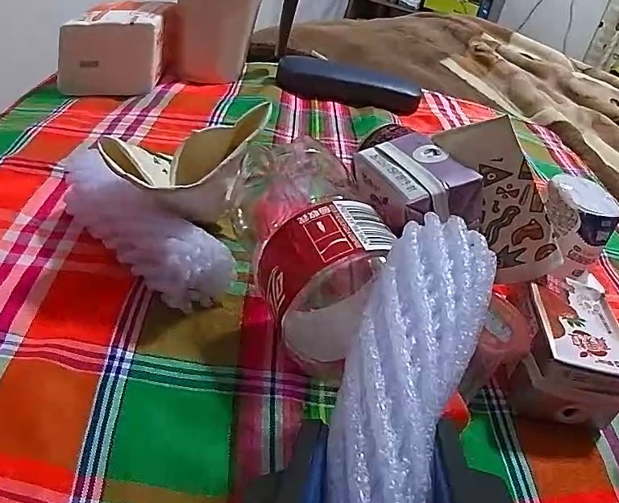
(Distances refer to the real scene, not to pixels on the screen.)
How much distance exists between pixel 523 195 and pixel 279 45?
36.9 cm

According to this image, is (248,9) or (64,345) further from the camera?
(248,9)

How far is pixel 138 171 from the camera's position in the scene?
0.20 metres

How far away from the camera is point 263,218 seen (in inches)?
7.81

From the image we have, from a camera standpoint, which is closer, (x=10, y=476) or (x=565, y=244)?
(x=10, y=476)

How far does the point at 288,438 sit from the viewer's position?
0.17 meters

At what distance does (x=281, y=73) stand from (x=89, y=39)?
18.9 cm

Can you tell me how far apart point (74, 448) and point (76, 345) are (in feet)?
0.16

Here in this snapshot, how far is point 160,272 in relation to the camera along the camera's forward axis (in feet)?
0.65

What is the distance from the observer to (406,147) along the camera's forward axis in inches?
8.41

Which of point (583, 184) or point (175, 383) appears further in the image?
point (583, 184)

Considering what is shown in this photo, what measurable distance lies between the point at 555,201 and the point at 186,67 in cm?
35.5

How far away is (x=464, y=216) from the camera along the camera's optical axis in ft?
0.66

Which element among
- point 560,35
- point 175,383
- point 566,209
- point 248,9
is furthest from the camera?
point 560,35

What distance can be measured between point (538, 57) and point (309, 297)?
1500mm

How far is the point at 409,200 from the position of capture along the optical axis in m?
0.19

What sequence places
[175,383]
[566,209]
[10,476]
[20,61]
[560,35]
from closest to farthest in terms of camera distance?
1. [10,476]
2. [175,383]
3. [566,209]
4. [20,61]
5. [560,35]

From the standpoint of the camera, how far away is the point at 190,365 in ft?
0.62

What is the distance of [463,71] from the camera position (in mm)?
782

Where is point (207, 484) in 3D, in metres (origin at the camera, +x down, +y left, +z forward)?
(0.074, 0.035, 0.148)

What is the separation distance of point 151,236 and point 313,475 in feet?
0.44

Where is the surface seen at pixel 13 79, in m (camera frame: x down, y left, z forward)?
(-0.381, 0.646, 0.889)

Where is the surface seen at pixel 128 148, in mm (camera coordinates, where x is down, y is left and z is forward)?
(-44, 78, 199)
